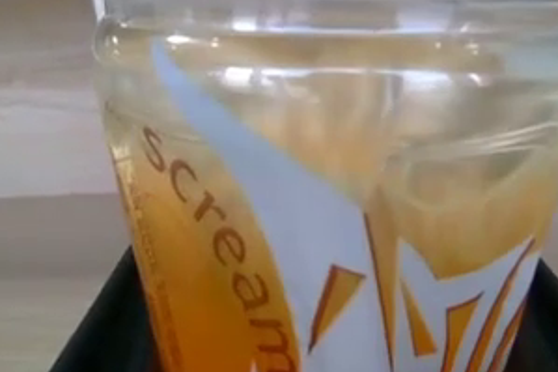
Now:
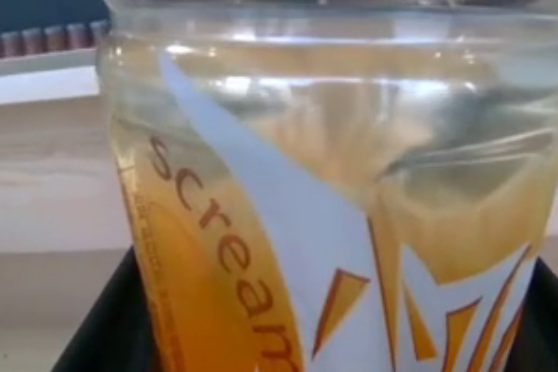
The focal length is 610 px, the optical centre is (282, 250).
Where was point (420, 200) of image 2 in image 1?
moved
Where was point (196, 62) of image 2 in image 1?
moved
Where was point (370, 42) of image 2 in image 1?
moved
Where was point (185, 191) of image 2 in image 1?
moved
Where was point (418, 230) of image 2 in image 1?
moved
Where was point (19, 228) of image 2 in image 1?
out of view
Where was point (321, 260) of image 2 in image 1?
moved
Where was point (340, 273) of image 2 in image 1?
moved
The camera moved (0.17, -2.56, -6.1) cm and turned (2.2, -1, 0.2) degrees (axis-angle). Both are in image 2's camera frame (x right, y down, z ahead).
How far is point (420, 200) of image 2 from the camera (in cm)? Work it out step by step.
Match in image 1: it moved, so can't triangulate
Estimated depth ≈ 7.0 cm
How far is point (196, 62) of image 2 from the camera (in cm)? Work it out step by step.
Match in image 1: it moved, so can't triangulate
Estimated depth ≈ 6.7 cm
